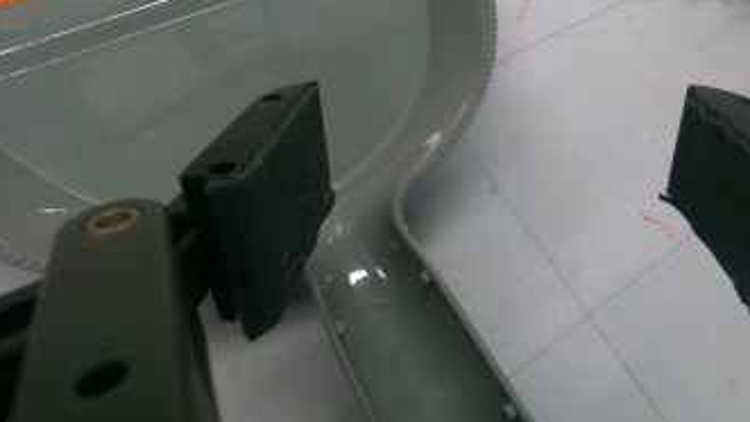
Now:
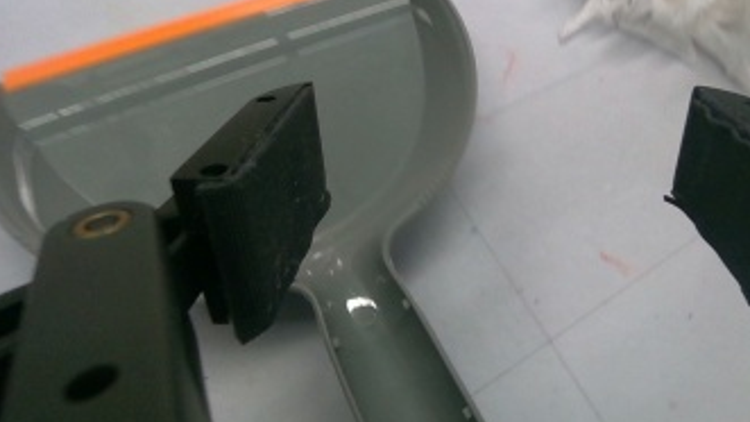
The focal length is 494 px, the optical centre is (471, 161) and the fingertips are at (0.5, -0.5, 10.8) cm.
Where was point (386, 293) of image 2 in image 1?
[399, 264]
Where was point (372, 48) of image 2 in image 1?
out of view
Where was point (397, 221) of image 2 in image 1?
[406, 180]
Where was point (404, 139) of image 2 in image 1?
[407, 87]
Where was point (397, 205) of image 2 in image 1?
[405, 160]
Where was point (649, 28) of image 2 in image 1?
out of view
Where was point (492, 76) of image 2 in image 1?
[506, 14]
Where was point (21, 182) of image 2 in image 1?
out of view
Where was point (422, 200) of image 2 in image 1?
[434, 157]
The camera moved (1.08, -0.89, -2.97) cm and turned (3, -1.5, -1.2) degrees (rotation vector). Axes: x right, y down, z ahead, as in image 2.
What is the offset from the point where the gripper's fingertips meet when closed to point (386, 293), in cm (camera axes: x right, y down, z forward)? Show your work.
In image 1: (399, 264)
Lens distortion: small
Corrected for the turn = (399, 264) rotated by (-3, 1.5, 1.2) degrees = (409, 289)
Disparity in x = 409 − 386 = 23 px
Pixels from centre = 409 − 471 = -62 px
Depth = (focal length × move right − pixels from centre × move ahead) / disparity = (494 × 1.08 − (-62) × (-2.97)) / 23 = (533.52 − 184.14) / 23 = 349.38 / 23 = 15.2 cm
Right of the camera = (x − centre x) × depth / focal length = (386 − 471) × 15.2 / 494 = -2.6 cm
Down from the camera = (y − centre y) × depth / focal length = (293 − 161) × 15.2 / 494 = 4.1 cm
Offset = (right, down, depth) − fingertips = (-2.6, 4.1, 15.2) − (0.5, -0.5, 10.8) = (-3.1, 4.6, 4.4) cm
Between the fingers? no
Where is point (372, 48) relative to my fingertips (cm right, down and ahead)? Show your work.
In image 1: out of view, so can't triangulate
Depth by eye ≈ 23.1 cm
Right of the camera = (x − centre x) × depth / focal length = (372 − 471) × 23.1 / 494 = -4.6 cm
Down from the camera = (y − centre y) × depth / focal length = (48 − 161) × 23.1 / 494 = -5.3 cm
Offset = (right, down, depth) − fingertips = (-4.6, -5.3, 23.1) − (0.5, -0.5, 10.8) = (-5.1, -4.8, 12.3) cm
Between the fingers? no
